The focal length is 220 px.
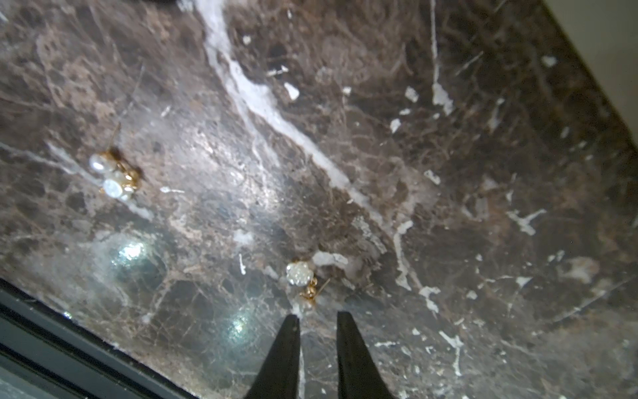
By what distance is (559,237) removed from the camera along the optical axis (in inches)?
3.57

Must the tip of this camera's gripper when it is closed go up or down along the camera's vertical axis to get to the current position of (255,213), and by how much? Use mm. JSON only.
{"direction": "up", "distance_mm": 45}

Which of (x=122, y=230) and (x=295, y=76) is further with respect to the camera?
(x=122, y=230)

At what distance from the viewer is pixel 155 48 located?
0.078 m

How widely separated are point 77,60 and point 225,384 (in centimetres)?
15.9

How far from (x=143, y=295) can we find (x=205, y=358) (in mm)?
47

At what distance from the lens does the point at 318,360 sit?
0.119m

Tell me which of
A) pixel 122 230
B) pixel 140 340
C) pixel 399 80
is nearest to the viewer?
pixel 399 80

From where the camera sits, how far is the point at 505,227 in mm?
91

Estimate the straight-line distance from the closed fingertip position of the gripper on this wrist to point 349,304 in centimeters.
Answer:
1.9

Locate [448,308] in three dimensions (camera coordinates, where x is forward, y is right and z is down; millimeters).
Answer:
(104, 61, 48)

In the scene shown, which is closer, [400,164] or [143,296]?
[400,164]

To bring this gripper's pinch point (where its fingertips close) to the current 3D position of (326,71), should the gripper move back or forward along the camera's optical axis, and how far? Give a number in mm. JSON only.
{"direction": "back", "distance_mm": 18}

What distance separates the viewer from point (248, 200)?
0.306 ft

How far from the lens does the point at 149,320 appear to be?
118mm

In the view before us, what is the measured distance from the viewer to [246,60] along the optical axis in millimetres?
77

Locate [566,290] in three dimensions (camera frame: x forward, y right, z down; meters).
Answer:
(0.098, 0.109, 0.038)

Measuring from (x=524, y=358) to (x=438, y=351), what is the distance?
0.042 meters

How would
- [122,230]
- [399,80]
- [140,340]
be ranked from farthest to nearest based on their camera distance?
[140,340], [122,230], [399,80]

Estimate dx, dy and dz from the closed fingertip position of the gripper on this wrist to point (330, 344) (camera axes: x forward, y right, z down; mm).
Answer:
(20, 6, 20)

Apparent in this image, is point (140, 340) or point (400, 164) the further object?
point (140, 340)

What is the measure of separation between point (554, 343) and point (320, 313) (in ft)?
0.372

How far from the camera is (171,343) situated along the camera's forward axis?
12.2 centimetres

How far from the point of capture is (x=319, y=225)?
3.74 inches

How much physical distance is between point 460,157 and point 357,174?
3.8 centimetres

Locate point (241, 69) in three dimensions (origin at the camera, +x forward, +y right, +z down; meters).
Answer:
(0.078, -0.027, -0.042)

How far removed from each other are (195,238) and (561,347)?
0.593ft
